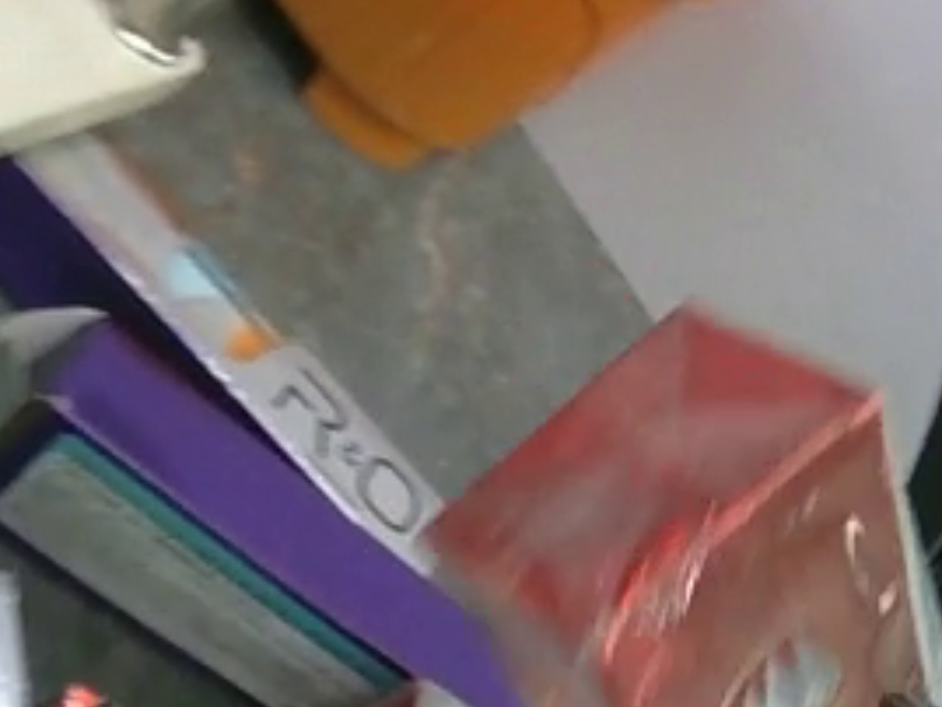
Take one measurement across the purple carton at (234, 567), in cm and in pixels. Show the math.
Real size ~ 6.2 cm
Edge pixels: (178, 647), (301, 473)
Size in the image = sqrt((301 - 178)**2 + (647 - 473)**2) = 213 px
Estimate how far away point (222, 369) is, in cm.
41.1
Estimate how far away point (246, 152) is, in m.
0.549
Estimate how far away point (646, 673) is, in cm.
18.0
